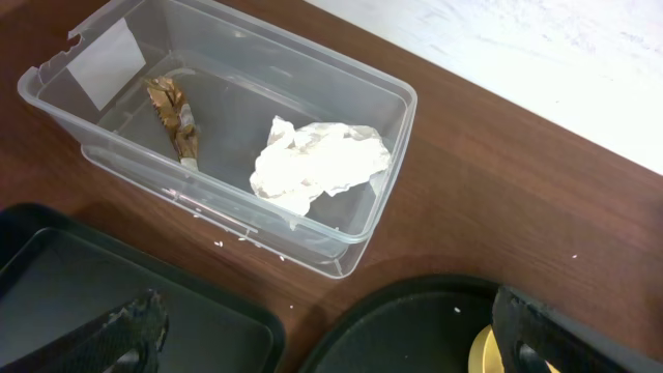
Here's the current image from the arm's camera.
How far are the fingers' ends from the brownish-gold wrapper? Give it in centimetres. 37.0 cm
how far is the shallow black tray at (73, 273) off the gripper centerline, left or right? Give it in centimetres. left: 24.0 cm
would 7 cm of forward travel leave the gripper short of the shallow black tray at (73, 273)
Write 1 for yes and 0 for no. 1
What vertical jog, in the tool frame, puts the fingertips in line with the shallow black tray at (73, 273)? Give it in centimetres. down: 13.5 cm
